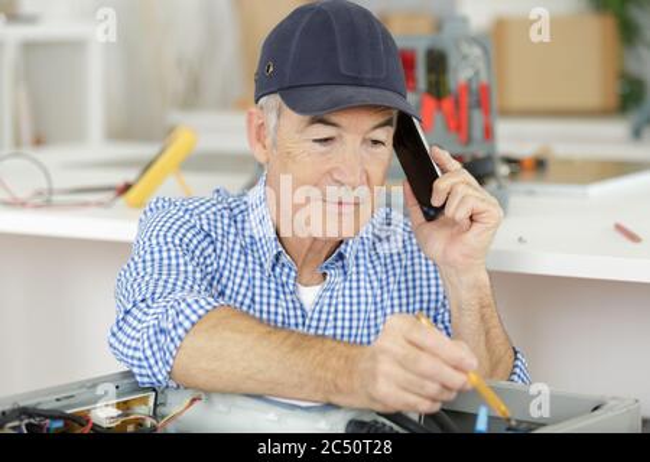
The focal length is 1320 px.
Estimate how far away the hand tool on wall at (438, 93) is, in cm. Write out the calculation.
Edge pixels: (438, 47), (448, 128)
Actual size ~ 14.9 cm
Apparent size = sqrt((448 - 438)**2 + (128 - 47)**2) = 82 px
Depth = focal length * actual size / apparent size = 1320 * 14.9 / 82 = 239.9 cm
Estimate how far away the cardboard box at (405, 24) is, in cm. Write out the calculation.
Edge pixels: (382, 21), (438, 21)
Actual size ~ 23.6 cm
Apparent size = 438 - 382 = 56 px
Depth = focal length * actual size / apparent size = 1320 * 23.6 / 56 = 556.3 cm
